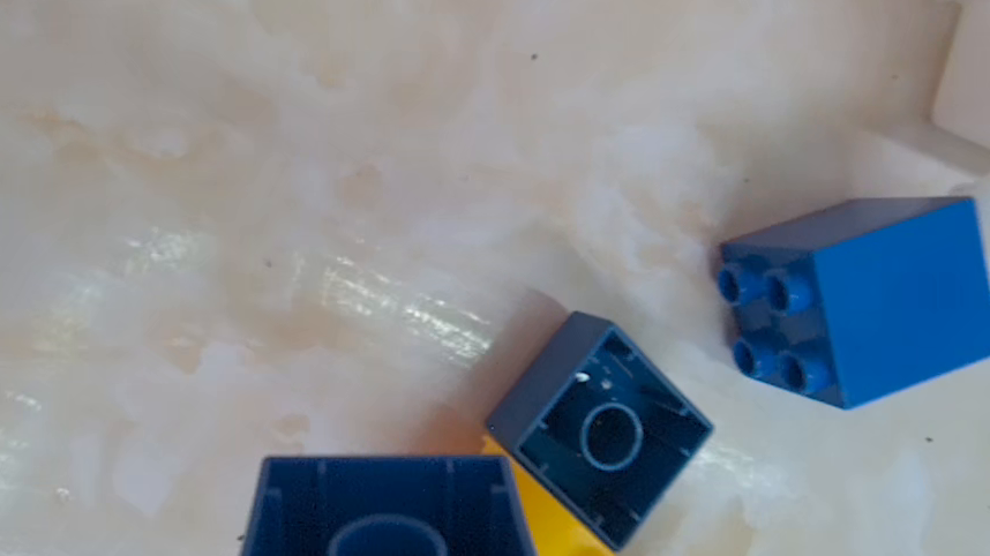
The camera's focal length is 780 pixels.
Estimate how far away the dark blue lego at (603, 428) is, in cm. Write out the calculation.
Physical span ≈ 3.6 cm
Edge pixels: (532, 365), (668, 486)
Span in pixels = √((668 - 532)² + (486 - 365)²) = 182 px
Distance = focal length · physical span / span in pixels = 780 · 3.6 / 182 = 15.4 cm
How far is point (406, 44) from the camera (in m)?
0.169
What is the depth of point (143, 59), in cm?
16.0
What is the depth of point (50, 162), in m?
0.158
